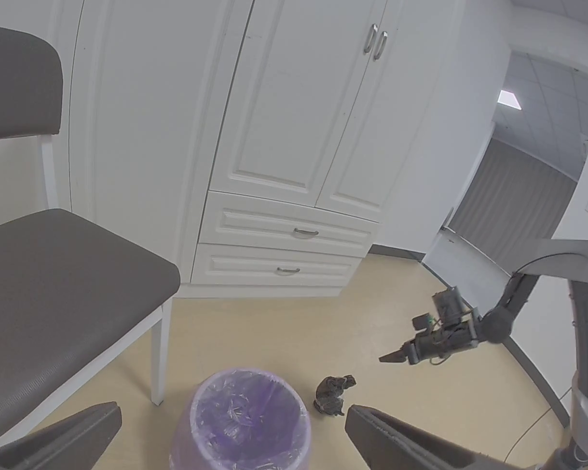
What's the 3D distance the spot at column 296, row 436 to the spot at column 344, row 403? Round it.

46 centimetres

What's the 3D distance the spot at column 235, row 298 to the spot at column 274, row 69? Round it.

83 centimetres

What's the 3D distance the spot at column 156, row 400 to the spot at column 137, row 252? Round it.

41 centimetres

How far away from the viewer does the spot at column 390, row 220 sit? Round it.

208 centimetres

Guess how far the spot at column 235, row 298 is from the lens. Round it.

101 centimetres

